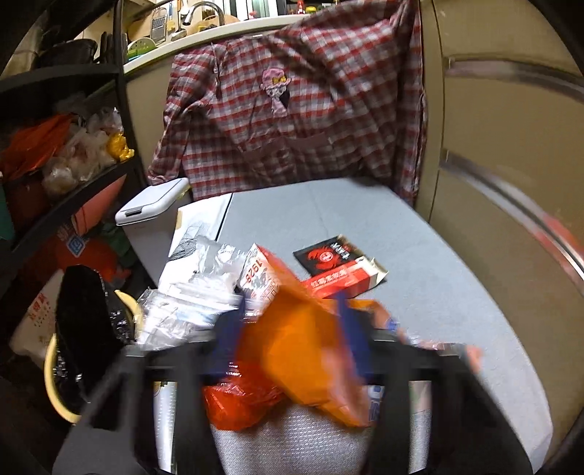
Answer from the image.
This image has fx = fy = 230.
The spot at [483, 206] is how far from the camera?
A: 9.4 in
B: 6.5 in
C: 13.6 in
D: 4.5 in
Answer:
A
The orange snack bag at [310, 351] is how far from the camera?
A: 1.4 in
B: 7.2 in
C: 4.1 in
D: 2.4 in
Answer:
C
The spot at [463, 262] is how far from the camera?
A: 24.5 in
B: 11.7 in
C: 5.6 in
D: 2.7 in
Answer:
B
